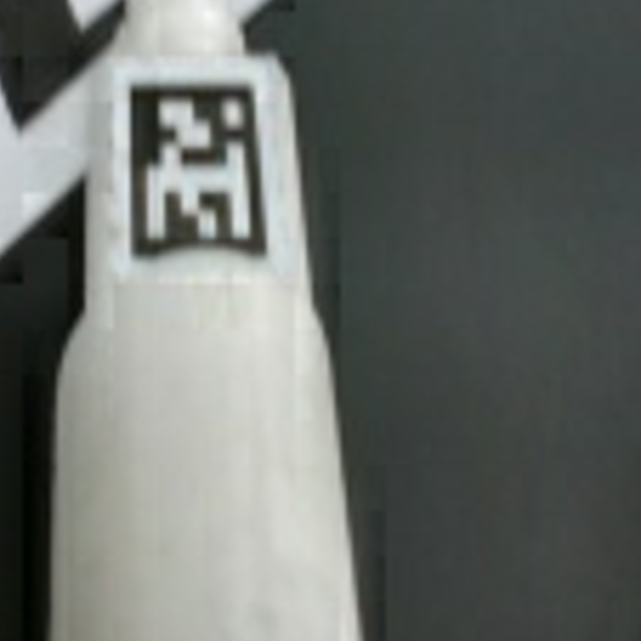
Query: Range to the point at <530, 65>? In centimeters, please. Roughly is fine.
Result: 20cm
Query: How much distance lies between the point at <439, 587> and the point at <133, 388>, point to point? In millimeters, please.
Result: 68mm
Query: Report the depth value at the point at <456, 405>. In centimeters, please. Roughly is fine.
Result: 17cm
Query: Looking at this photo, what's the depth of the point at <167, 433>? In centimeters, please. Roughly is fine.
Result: 11cm
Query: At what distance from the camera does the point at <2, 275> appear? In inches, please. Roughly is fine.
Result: 6in
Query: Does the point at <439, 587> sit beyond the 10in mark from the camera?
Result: no
